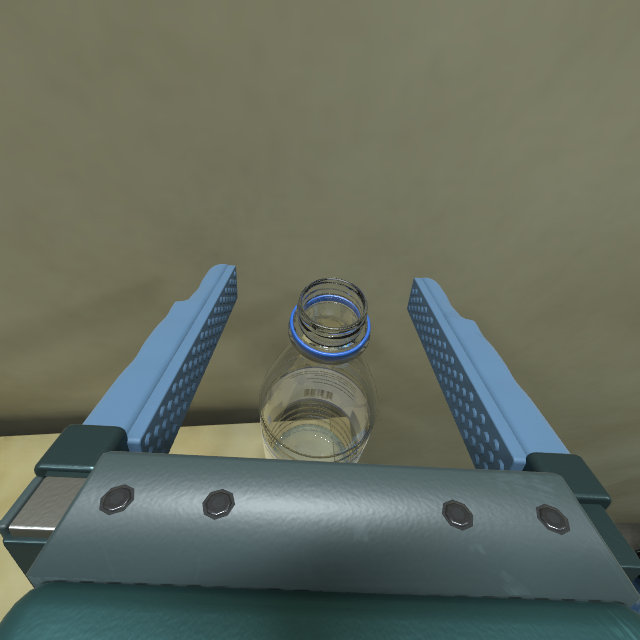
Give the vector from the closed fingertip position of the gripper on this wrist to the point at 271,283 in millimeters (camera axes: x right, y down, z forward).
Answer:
(-30, -6, 35)

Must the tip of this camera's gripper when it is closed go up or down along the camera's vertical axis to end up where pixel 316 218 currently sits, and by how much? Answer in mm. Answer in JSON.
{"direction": "up", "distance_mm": 33}

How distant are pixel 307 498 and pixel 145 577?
0.02 meters

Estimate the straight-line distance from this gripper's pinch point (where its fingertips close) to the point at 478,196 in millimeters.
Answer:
85

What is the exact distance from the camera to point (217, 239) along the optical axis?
17.6cm

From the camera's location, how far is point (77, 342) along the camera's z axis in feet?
0.76

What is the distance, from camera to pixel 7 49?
4.39 inches

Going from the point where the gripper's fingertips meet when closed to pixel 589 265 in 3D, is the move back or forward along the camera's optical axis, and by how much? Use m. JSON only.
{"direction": "forward", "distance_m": 0.046}

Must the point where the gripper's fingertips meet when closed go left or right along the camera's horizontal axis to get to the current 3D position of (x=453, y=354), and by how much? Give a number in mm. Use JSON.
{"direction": "right", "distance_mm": 41}

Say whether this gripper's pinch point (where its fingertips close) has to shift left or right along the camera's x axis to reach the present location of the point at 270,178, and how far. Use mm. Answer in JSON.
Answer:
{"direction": "left", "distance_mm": 23}

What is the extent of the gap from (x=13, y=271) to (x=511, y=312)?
29.4cm

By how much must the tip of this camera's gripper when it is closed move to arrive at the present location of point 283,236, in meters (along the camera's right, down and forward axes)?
(-0.020, -0.026, 0.010)

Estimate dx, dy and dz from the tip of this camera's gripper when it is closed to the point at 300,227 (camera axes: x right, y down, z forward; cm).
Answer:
(-1.2, -3.0, 0.6)

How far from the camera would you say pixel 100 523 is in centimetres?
5.1

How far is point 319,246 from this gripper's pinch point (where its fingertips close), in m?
0.03

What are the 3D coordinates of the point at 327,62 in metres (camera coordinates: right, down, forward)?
(0.003, -0.087, 0.121)

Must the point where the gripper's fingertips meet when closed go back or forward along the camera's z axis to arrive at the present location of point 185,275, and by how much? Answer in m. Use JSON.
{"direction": "forward", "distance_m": 0.025}

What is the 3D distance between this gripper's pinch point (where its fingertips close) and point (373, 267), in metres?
0.04

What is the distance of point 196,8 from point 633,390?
1.577 ft

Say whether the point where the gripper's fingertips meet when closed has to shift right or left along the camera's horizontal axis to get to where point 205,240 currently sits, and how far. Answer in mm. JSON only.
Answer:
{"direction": "left", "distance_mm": 58}
